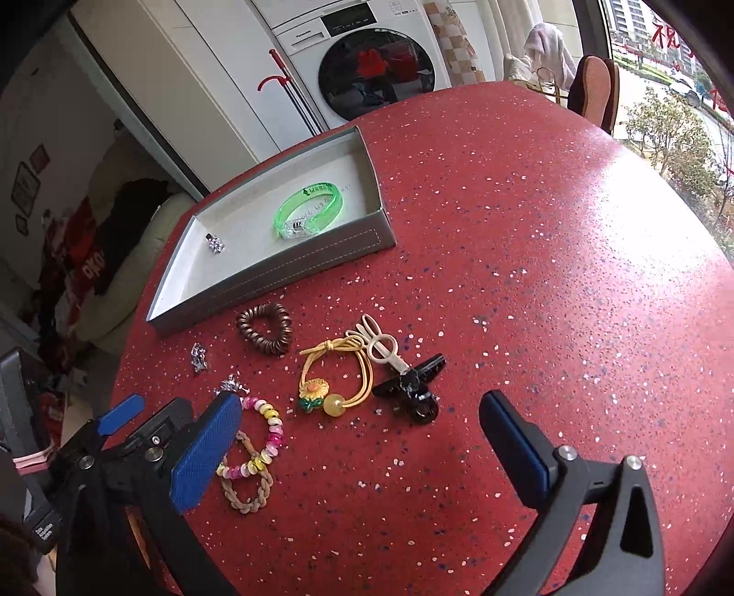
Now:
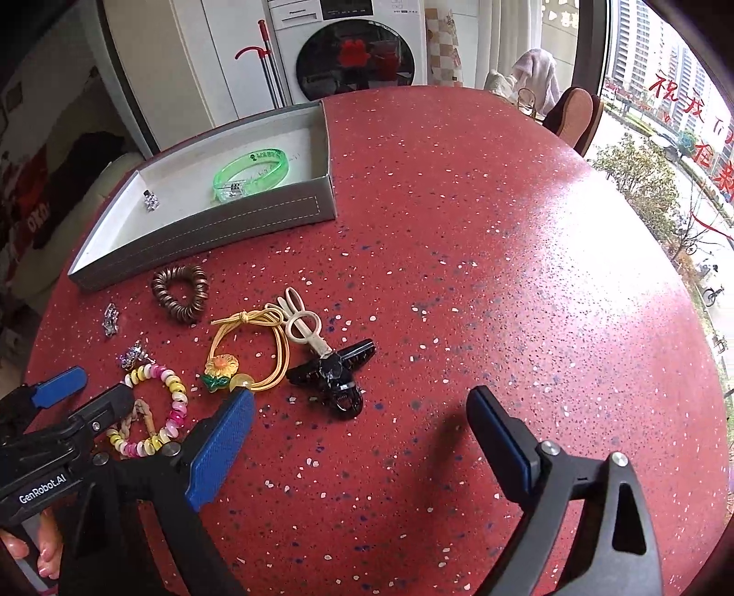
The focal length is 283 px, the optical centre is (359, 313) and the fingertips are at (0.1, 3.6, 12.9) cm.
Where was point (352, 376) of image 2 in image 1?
[427, 387]
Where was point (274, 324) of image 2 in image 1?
[356, 348]
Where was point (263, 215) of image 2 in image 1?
[330, 251]
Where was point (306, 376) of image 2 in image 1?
[389, 390]
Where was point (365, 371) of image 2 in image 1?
[439, 381]
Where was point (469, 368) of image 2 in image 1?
[527, 369]
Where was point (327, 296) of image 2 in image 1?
[399, 318]
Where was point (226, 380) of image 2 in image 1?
[320, 401]
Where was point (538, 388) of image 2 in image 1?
[588, 380]
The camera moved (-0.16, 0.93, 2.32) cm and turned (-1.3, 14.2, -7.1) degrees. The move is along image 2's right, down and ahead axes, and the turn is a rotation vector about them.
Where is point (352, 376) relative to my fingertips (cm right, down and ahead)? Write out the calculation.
Same point in image 1: (427, 387)
Lens distortion: small
Without the rotation = (427, 387) rotated by (1.3, -14.2, 7.1) degrees = (347, 382)
Disparity in y = 382 − 376 = 6 px, too small to triangulate
Depth ≈ 11.6 cm
Right of the camera = (x − centre x) × depth / focal length = (352 − 359) × 11.6 / 283 = -0.3 cm
Down from the camera = (y − centre y) × depth / focal length = (376 − 313) × 11.6 / 283 = 2.6 cm
Offset = (right, down, depth) − fingertips = (-0.3, 2.6, 11.6) − (0.1, 3.6, 12.9) = (-0.4, -1.0, -1.3) cm
If I closed now, would that point be between the fingertips? maybe
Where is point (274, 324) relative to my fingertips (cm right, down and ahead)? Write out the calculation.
Same point in image 1: (356, 348)
Lens distortion: small
Without the rotation = (356, 348) rotated by (1.3, -14.2, 7.1) degrees = (280, 338)
Disparity in y = 338 − 324 = 14 px
Pixels from centre = 338 − 313 = 25 px
Depth = (focal length × move down − pixels from centre × move ahead) / disparity = (283 × 0.93 − 25 × 2.32) / 14 = (263.19 − 58) / 14 = 205.19 / 14 = 14.7 cm
Right of the camera = (x − centre x) × depth / focal length = (274 − 359) × 14.7 / 283 = -4.4 cm
Down from the camera = (y − centre y) × depth / focal length = (324 − 313) × 14.7 / 283 = 0.6 cm
Offset = (right, down, depth) − fingertips = (-4.4, 0.6, 14.7) − (0.1, 3.6, 12.9) = (-4.5, -3.0, 1.8) cm
If I closed now, would that point be between the fingertips? no
